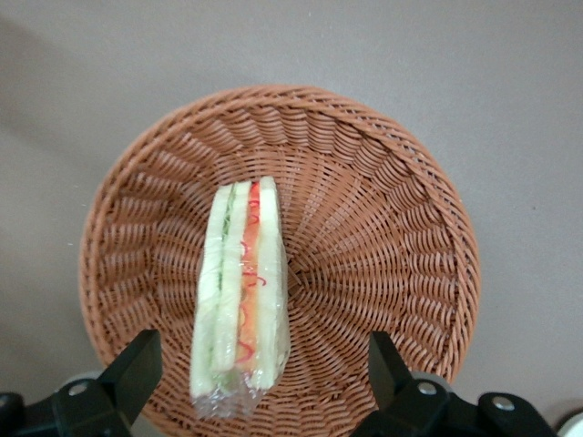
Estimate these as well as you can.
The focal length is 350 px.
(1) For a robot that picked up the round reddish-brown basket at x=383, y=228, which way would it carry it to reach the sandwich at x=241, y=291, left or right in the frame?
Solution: left
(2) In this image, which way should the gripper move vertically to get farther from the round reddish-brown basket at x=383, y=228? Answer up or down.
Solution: down
